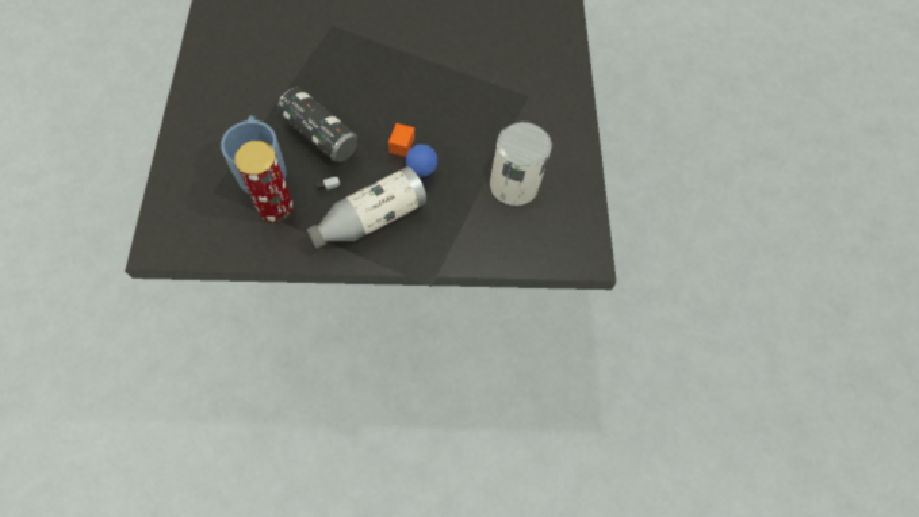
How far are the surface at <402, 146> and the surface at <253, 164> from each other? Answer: 24.6 centimeters
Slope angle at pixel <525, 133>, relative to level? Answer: 0 degrees
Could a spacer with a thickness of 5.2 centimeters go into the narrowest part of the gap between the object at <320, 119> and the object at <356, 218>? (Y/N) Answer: Y
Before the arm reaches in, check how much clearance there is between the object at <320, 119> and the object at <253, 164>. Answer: 8.4 centimeters
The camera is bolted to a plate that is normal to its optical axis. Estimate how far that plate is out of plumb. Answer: 63 degrees
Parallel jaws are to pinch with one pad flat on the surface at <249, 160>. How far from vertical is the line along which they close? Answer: 1 degree
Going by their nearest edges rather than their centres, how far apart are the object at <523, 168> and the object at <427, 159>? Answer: 8.3 centimeters
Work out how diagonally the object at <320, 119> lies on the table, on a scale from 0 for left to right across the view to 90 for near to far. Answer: 43 degrees
